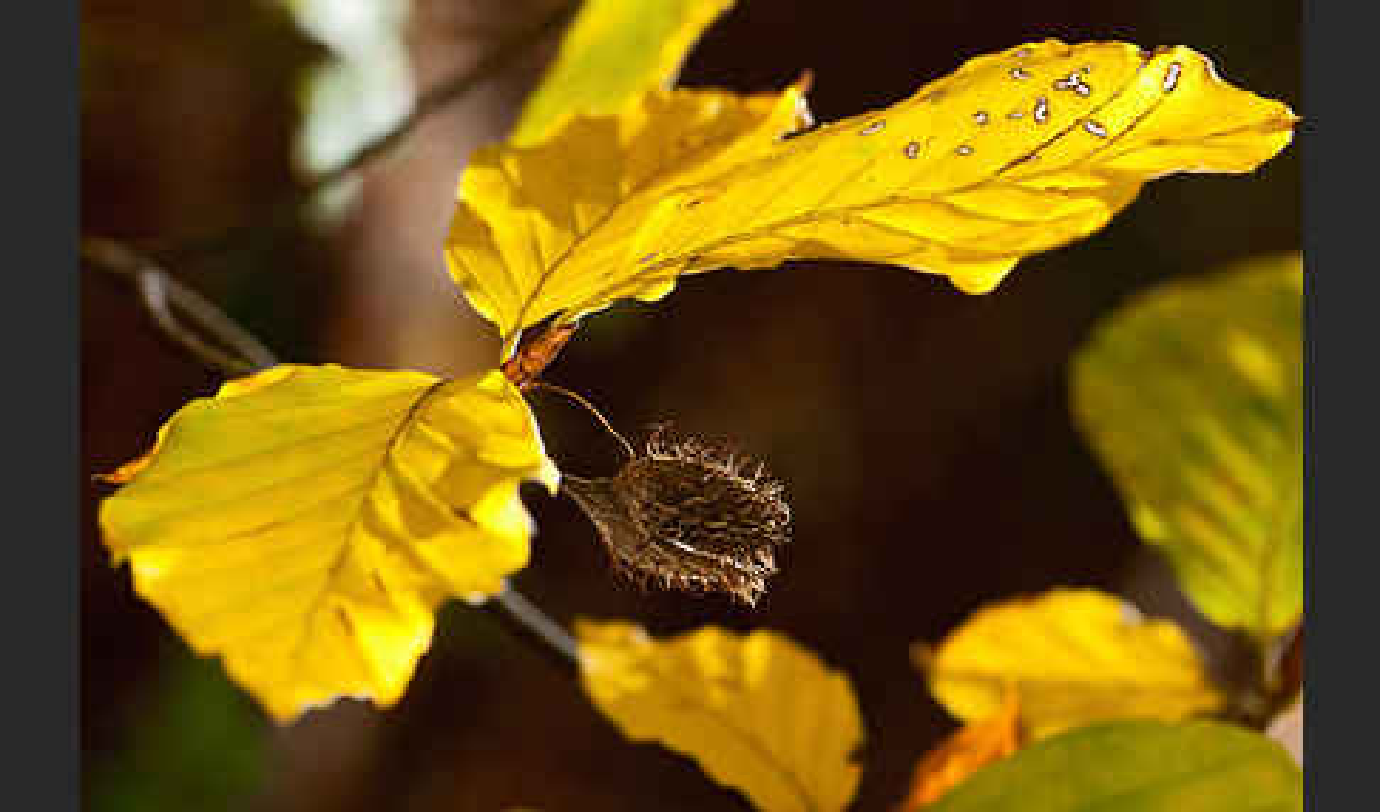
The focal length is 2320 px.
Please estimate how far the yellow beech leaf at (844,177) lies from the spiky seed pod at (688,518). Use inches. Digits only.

1.7

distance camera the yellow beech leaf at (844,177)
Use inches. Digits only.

9.0

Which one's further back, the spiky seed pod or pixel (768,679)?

pixel (768,679)

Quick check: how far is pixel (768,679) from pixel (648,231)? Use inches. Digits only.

3.9

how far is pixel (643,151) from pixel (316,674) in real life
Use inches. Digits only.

2.4

